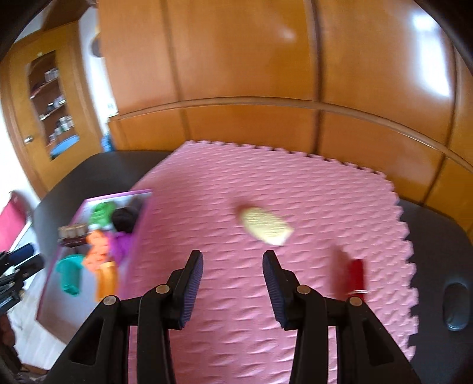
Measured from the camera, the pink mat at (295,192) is 323 millimeters away.
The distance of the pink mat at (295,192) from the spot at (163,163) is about 336 millimeters.
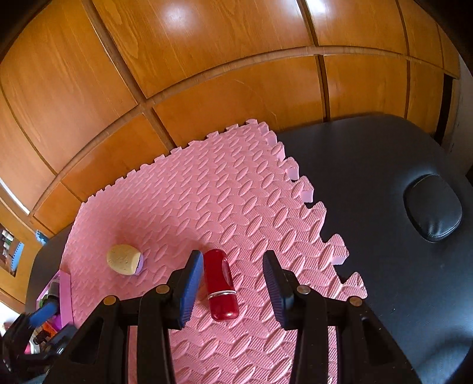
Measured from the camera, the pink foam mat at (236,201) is 241 millimeters away.
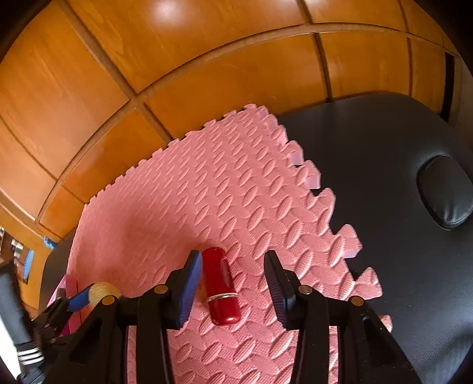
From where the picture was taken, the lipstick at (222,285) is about 139 millimeters away.
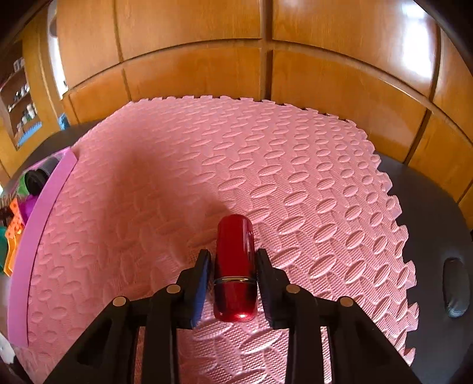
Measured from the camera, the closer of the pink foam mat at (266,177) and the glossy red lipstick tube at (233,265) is the glossy red lipstick tube.
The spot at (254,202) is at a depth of 164 millimeters.
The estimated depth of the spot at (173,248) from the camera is 136 millimeters.
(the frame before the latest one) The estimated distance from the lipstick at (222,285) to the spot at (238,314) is 28 millimeters.
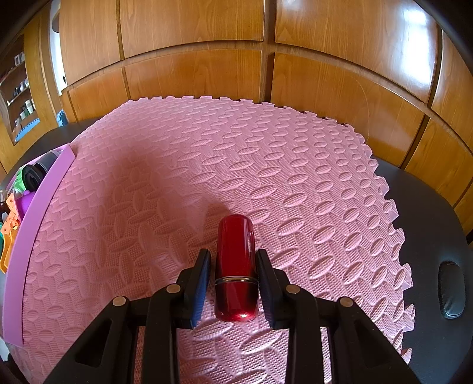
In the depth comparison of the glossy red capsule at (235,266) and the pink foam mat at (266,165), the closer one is the glossy red capsule.
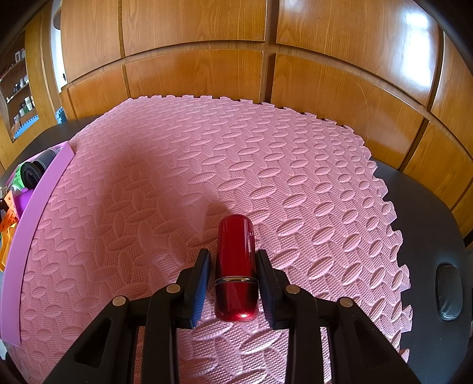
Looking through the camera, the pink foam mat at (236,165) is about 198 millimeters away.
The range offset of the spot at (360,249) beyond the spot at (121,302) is 72 millimeters.
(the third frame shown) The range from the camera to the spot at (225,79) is 295 millimeters.
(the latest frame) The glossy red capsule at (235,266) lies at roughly 102 millimeters from the camera.
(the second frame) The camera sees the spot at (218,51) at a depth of 254 millimeters.
